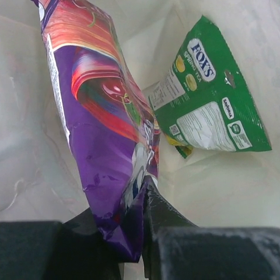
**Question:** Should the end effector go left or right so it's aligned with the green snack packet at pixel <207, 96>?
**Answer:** right

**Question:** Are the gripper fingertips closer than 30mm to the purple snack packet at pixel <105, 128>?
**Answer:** No

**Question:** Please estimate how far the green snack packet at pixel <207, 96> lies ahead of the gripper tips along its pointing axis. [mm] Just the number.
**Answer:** 112

